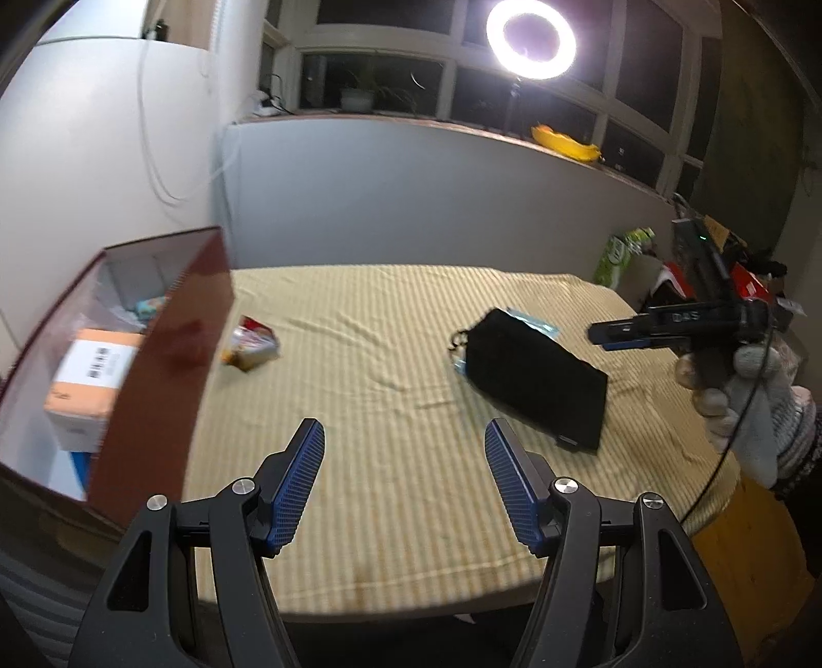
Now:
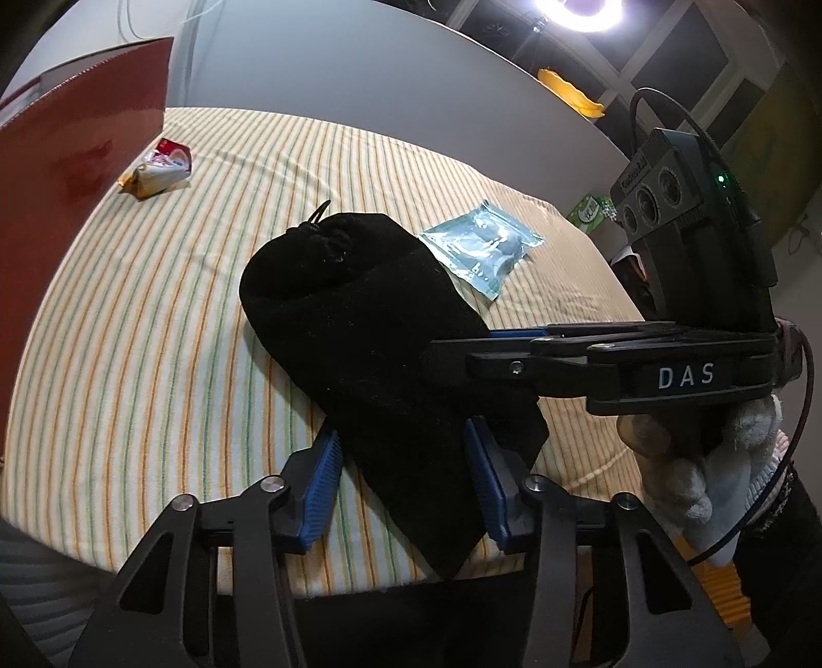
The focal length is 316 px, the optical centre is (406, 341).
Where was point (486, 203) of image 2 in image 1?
[510, 311]
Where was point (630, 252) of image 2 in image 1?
[665, 276]
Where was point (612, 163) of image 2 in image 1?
[623, 198]
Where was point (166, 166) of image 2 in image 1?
[258, 345]
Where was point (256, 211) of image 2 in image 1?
[336, 373]
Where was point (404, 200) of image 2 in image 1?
[443, 334]
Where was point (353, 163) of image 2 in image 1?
[397, 307]
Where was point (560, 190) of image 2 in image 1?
[584, 242]
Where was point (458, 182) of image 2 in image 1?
[484, 294]
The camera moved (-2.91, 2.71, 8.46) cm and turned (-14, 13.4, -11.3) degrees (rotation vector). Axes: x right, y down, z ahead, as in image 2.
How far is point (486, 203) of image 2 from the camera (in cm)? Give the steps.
Same point in image 1: (510, 311)
Lens distortion: too large to triangulate
Depth by eye ≈ 28.2 cm
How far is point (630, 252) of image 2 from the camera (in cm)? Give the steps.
Same point in image 1: (665, 276)
Lens distortion: too large to triangulate
Depth by eye ≈ 79.5 cm
